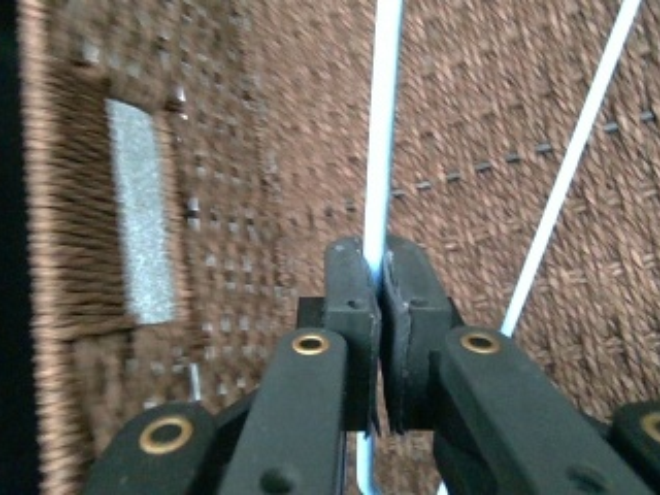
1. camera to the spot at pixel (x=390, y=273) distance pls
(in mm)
Maybe 90mm.
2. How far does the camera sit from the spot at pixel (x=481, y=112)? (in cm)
Around 18.8cm.
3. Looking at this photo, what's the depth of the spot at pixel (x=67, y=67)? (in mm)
Somewhere near 138mm.
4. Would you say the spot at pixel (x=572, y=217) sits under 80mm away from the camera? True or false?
false
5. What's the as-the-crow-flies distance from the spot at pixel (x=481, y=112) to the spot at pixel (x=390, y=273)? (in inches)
About 5.0in, straight-line.
